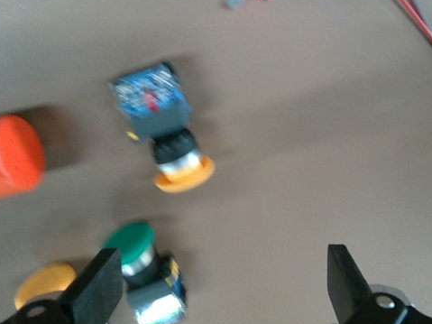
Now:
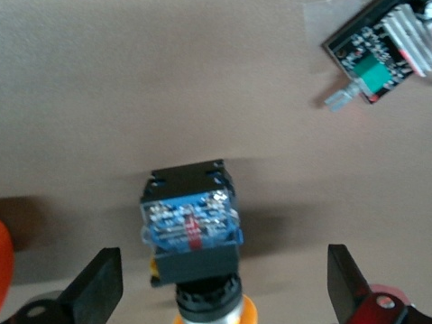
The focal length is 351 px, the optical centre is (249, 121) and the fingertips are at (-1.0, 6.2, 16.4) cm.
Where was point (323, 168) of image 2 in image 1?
[241, 54]
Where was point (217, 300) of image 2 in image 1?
[177, 147]
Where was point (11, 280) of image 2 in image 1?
[45, 163]
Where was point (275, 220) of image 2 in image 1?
[216, 98]
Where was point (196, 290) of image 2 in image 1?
[160, 141]
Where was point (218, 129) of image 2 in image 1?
[157, 35]
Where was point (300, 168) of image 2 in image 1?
[224, 56]
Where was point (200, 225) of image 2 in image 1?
[156, 95]
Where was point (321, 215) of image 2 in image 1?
[250, 91]
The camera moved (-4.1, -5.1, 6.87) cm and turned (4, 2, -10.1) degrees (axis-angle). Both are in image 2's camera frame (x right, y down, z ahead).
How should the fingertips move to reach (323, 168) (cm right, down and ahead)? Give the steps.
In image 1: (241, 54)
Lens distortion: small
With the camera's turn undone = (241, 54) rotated by (-4, -2, 10.1) degrees = (239, 78)
Shift in y = 78 - 168 = -90 px
Pixels from centre = 78 - 121 = -43 px
Depth = (focal length * move down - pixels from centre * move ahead) / shift = (351 * (-5.1) - (-43) * 6.87) / (-90) = (-1790.1 - (-295.41)) / (-90) = -1494.69 / (-90) = 16.6 cm
Right of the camera = (x - centre x) * depth / focal length = (323 - 249) * 16.6 / 351 = 3.5 cm
Down from the camera = (y - centre y) * depth / focal length = (168 - 121) * 16.6 / 351 = 2.2 cm
From the fingertips = (right, down, depth) - fingertips = (3.5, 2.2, 16.6) - (-1.0, 6.2, 16.4) = (4.5, -4.0, 0.2) cm
Is that point where the fingertips would close? no
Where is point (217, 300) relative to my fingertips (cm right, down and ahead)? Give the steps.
In image 1: (177, 147)
Lens distortion: small
With the camera's turn undone = (177, 147) rotated by (-4, -2, 10.1) degrees = (158, 158)
Shift in y = 158 - 300 = -142 px
Pixels from centre = 158 - 121 = 37 px
Depth = (focal length * move down - pixels from centre * move ahead) / shift = (351 * (-5.1) - 37 * 6.87) / (-142) = (-1790.1 - 254.19) / (-142) = -2044.29 / (-142) = 14.4 cm
Right of the camera = (x - centre x) * depth / focal length = (217 - 249) * 14.4 / 351 = -1.3 cm
Down from the camera = (y - centre y) * depth / focal length = (300 - 121) * 14.4 / 351 = 7.3 cm
From the fingertips = (right, down, depth) - fingertips = (-1.3, 7.3, 14.4) - (-1.0, 6.2, 16.4) = (-0.3, 1.1, -2.0) cm
Is that point where the fingertips would close? maybe
